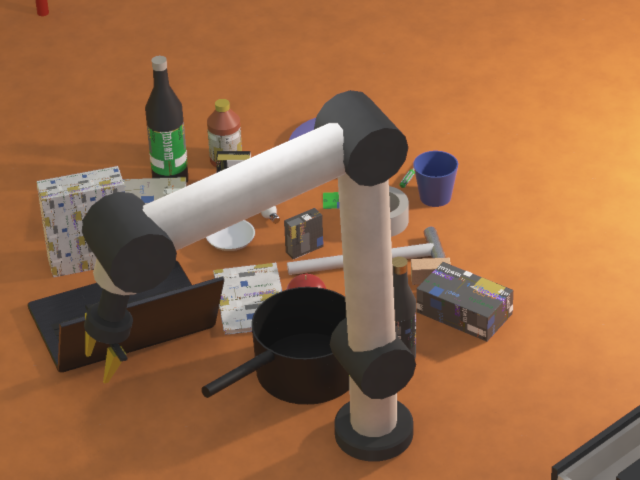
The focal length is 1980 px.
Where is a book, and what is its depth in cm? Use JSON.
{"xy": [245, 294], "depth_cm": 382.9}
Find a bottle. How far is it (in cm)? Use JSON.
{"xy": [165, 126], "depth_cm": 400.8}
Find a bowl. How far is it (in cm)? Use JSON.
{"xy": [233, 237], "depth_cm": 397.8}
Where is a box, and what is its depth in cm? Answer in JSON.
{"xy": [69, 213], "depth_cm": 381.7}
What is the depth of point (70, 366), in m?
3.677
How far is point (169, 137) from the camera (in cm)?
402.7
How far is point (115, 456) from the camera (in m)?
3.513
